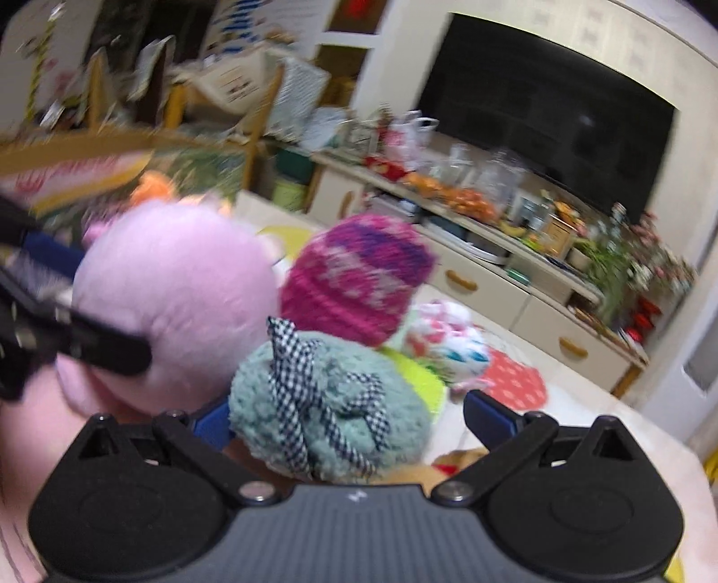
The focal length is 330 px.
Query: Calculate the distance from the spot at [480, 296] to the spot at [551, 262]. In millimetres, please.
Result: 302 mm
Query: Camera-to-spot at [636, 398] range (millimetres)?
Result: 929 mm
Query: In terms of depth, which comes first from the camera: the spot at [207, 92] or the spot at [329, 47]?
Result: the spot at [207, 92]
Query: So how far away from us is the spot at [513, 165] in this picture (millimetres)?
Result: 1043 mm
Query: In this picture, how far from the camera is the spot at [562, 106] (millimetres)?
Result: 976 mm
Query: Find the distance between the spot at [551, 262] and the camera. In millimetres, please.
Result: 1053 mm
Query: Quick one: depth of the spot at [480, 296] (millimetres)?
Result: 1171 mm
